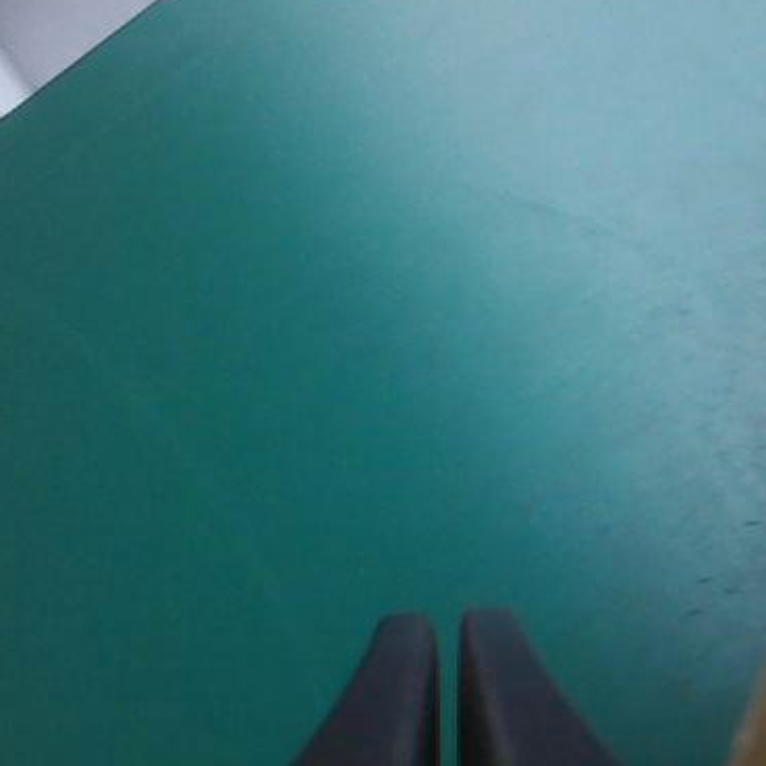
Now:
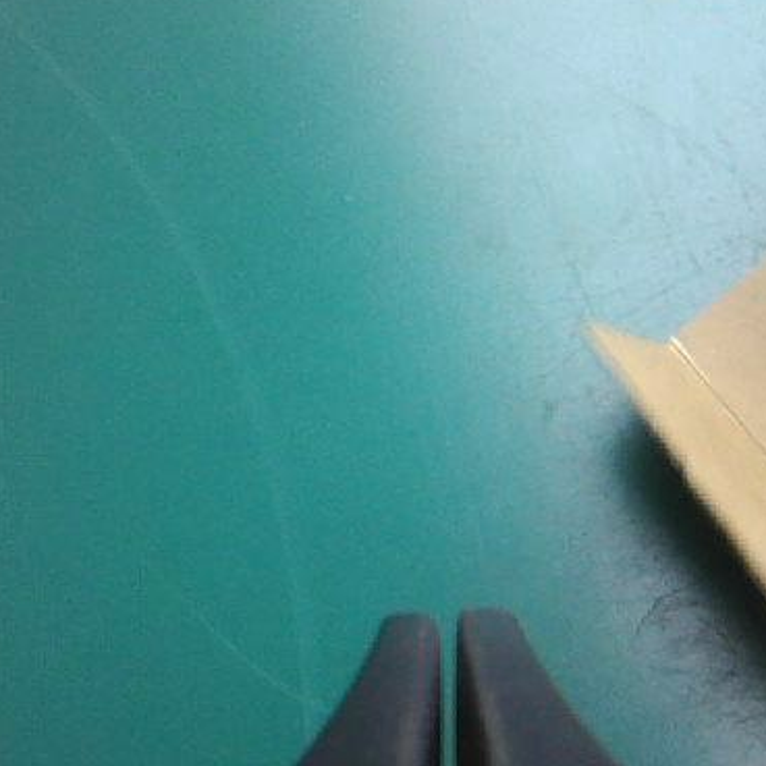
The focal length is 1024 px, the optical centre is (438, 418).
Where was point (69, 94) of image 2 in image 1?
[28, 302]
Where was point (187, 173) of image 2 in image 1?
[146, 349]
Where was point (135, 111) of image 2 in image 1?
[89, 303]
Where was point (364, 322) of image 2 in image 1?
[331, 450]
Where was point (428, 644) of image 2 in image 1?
on the gripper
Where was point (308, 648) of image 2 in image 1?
out of view
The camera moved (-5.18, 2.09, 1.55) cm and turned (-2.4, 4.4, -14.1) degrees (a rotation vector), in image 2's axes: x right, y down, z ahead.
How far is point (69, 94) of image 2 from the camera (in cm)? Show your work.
Same point in image 1: (28, 302)
Lens distortion: small
Corrected for the turn = (28, 302) rotated by (2.4, -4.4, 14.1) degrees = (-21, 144)
Parallax in x = -21 - 69 = -90 px
Pixels from centre = -21 - 438 = -459 px
Depth = (focal length * move right - pixels from centre * move ahead) / parallax = (1024 * (-5.18) - (-459) * 1.55) / (-90) = (-5304.32 - (-711.45)) / (-90) = -4592.87 / (-90) = 51.0 cm
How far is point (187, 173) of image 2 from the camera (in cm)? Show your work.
Same point in image 1: (146, 349)
Lens distortion: small
Corrected for the turn = (146, 349) rotated by (2.4, -4.4, 14.1) degrees = (90, 223)
Parallax in x = 90 - 187 = -97 px
Pixels from centre = 90 - 438 = -348 px
Depth = (focal length * move right - pixels from centre * move ahead) / parallax = (1024 * (-5.18) - (-348) * 1.55) / (-97) = (-5304.32 - (-539.4)) / (-97) = -4764.92 / (-97) = 49.1 cm
